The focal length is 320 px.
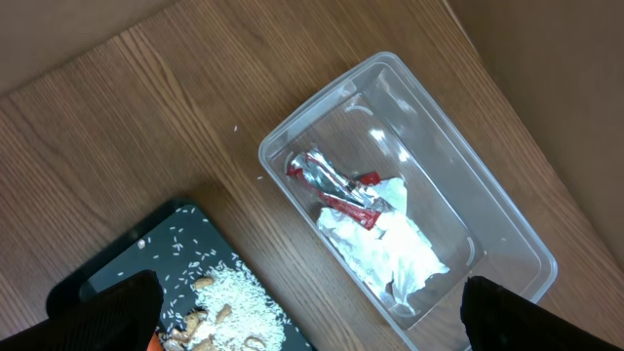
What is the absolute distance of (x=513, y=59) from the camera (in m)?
0.436

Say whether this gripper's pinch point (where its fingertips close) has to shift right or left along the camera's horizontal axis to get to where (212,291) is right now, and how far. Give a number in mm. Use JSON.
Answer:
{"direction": "left", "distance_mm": 123}

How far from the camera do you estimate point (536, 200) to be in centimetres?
46.3

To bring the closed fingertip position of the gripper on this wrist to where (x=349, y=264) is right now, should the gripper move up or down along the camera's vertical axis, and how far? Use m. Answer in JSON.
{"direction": "down", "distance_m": 0.078}

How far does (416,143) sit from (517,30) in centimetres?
19.8

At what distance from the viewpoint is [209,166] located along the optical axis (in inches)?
15.73

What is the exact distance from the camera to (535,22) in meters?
0.384

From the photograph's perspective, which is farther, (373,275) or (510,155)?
(510,155)

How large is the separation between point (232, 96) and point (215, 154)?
3.12 inches

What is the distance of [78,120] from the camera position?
1.255 feet

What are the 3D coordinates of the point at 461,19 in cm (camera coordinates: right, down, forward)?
(22.0, -23.4, 46.8)

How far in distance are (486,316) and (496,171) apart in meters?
0.436

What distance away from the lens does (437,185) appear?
1.430ft

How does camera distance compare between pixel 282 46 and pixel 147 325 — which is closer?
pixel 147 325

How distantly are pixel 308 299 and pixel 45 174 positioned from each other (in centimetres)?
35.3

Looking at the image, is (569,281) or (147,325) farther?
(569,281)

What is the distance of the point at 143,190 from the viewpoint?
386mm

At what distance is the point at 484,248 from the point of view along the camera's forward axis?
0.441m

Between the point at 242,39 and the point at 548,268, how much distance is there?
0.457 m

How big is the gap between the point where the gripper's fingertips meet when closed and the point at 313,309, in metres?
0.338

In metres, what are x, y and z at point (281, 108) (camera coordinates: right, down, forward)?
(-0.043, -0.090, 0.418)

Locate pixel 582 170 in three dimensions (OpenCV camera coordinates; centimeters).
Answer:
(37.1, -0.9, 43.3)

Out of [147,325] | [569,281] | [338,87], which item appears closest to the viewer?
[147,325]

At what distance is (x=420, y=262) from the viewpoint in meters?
0.410

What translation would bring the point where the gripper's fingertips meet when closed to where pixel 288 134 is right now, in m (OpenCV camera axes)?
(-0.027, -0.080, 0.248)

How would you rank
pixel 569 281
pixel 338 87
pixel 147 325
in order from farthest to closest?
pixel 569 281
pixel 338 87
pixel 147 325

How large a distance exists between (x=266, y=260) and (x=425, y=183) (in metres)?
0.238
